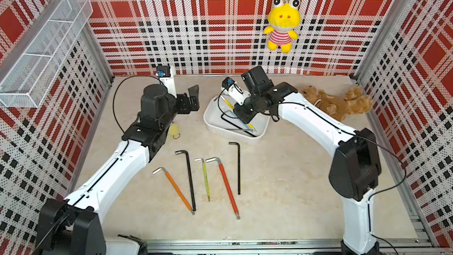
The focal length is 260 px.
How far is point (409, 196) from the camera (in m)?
0.93
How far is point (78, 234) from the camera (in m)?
0.41
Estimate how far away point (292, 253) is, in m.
0.79
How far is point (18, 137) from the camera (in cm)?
73.4
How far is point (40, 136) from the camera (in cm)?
82.1
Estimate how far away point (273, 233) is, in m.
0.81
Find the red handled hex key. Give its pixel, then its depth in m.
(226, 182), 0.910 m
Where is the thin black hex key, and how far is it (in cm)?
(238, 187), 90.4 cm
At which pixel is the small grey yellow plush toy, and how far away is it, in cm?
(175, 130), 102.5 cm
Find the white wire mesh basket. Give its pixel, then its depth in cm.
(29, 80), 70.6 cm
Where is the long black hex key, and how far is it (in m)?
(192, 199), 0.875 m
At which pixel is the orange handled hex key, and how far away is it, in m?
(173, 182), 0.917 m
